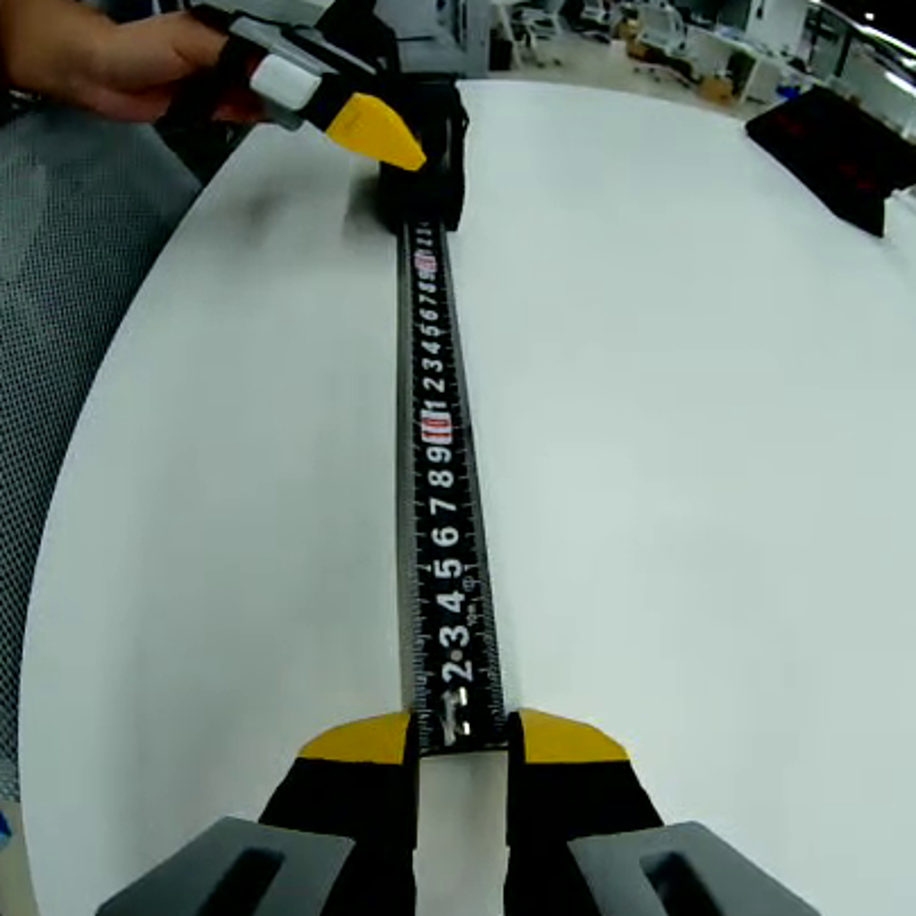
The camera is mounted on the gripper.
narrower than 5 cm, the tape measure? (yes/no)
Yes.
Compute the depth of the tape measure in camera coordinates. Use a full sentence.
The camera sees the tape measure at a depth of 11.1 cm.
